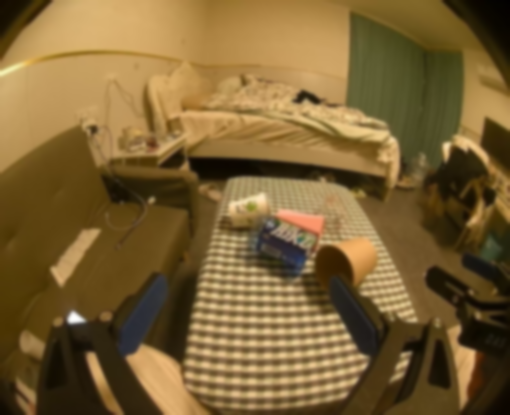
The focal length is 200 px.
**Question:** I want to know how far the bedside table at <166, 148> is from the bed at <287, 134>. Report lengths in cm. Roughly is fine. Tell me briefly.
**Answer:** About 87 centimeters apart.

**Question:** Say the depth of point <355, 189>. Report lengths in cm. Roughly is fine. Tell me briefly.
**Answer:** Approximately 160 centimeters.

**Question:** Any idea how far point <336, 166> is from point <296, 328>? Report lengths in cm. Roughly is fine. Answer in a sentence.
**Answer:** They're about 146 centimeters apart.

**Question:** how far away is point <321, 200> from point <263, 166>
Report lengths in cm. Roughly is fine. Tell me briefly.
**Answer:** 129 centimeters

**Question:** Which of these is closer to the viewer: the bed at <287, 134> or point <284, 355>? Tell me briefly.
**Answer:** Should be point <284, 355>.

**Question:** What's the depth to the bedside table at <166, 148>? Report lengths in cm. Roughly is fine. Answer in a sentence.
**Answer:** Its depth is about 103 centimeters.

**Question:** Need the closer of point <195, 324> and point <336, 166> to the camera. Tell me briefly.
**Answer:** point <195, 324>

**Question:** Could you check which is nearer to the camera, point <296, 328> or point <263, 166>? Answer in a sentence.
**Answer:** Pretty sure it's point <296, 328>.

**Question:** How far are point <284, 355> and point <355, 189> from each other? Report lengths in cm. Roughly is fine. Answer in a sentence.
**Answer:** I'd say 173 centimeters.

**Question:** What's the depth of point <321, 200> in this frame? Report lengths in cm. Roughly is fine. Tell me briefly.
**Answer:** Looks like 53 centimeters.

